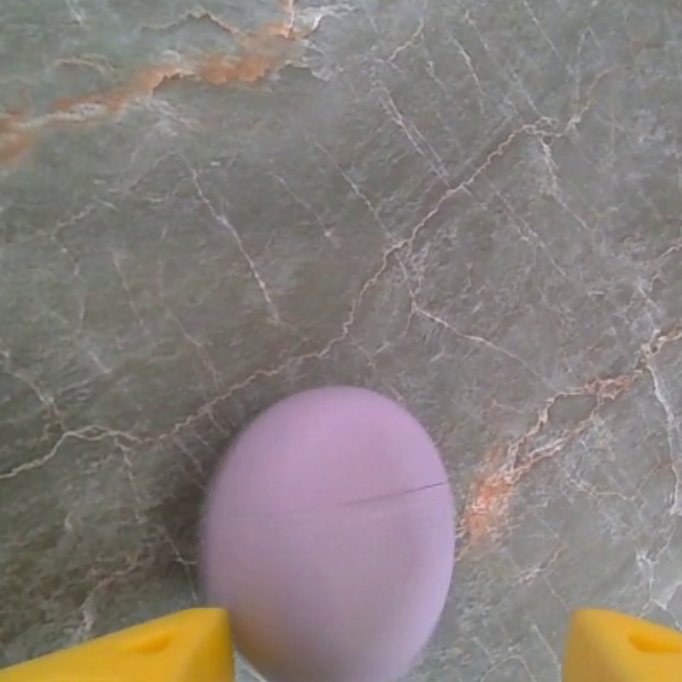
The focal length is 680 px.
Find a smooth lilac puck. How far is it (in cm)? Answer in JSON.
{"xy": [331, 534], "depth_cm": 9.8}
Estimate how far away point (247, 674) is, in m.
0.120
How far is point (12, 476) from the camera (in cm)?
10.3
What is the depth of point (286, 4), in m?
0.128
